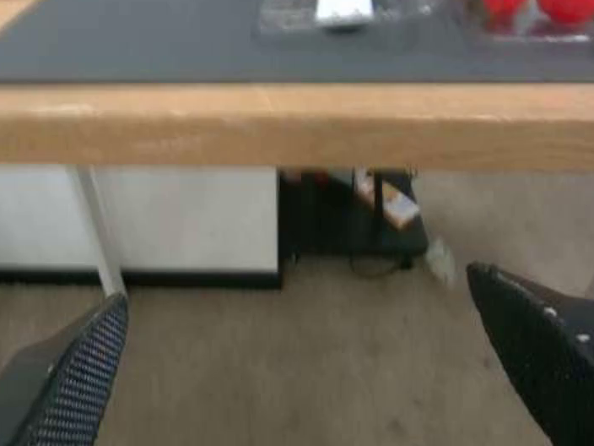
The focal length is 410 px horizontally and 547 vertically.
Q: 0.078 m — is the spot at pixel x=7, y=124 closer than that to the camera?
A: no
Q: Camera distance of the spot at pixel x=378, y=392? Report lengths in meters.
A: The spot at pixel x=378, y=392 sits about 0.944 m away.
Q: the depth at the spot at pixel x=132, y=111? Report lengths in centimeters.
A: The spot at pixel x=132, y=111 sits about 19.0 cm away.
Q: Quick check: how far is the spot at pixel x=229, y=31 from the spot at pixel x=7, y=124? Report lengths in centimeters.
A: Best guess: 12.7 cm.
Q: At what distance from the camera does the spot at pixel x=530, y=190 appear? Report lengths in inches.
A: 56.1 in.
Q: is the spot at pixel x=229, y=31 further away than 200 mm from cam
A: yes
